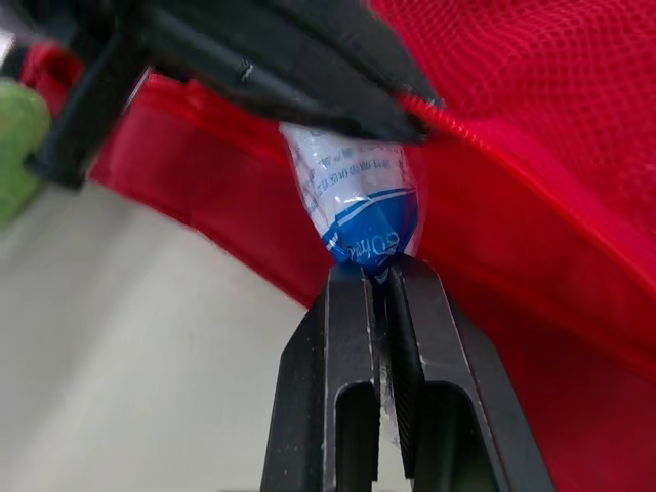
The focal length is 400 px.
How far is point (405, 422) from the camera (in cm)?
6.4
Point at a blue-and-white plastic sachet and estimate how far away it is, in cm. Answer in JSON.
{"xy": [356, 183], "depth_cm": 8.7}
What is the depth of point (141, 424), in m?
0.14
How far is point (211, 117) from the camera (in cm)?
16.7
